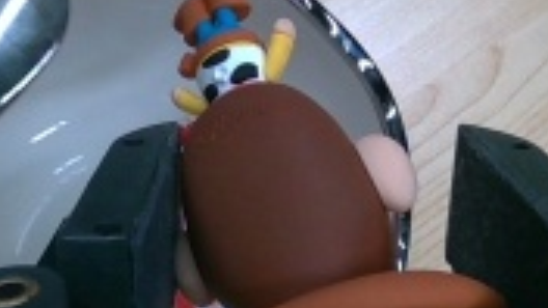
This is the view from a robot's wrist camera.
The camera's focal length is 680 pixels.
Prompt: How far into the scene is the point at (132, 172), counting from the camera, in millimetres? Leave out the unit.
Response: 87

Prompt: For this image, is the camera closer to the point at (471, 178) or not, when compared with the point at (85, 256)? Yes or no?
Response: no

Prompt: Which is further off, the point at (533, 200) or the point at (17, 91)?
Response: point at (17, 91)

